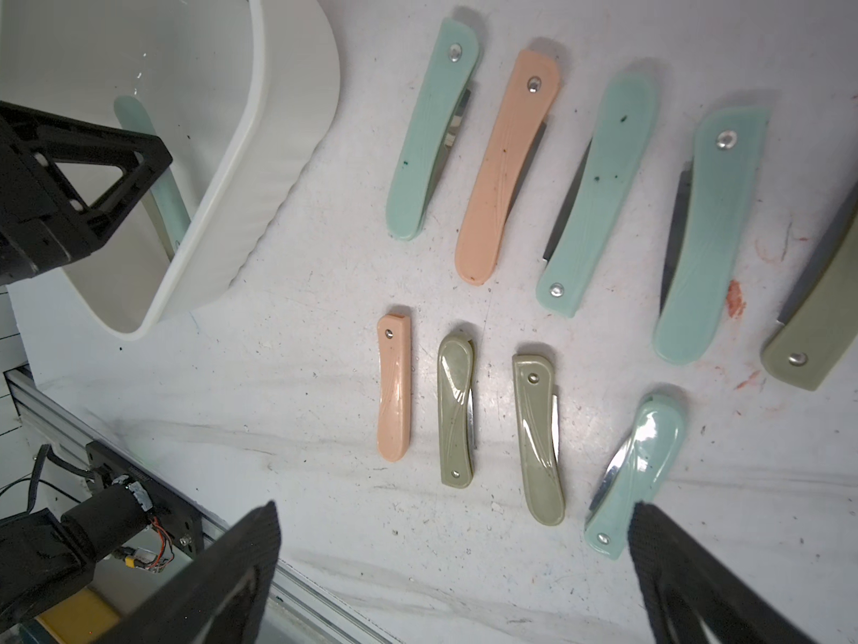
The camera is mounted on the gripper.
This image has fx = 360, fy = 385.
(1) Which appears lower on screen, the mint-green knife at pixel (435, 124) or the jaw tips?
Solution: the jaw tips
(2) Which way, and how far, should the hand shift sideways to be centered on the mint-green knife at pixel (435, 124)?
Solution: 0.9 cm to the left
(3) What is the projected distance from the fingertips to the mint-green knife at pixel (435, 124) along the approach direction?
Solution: ~13.6 cm
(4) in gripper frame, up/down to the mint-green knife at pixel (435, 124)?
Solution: 9.0 cm up
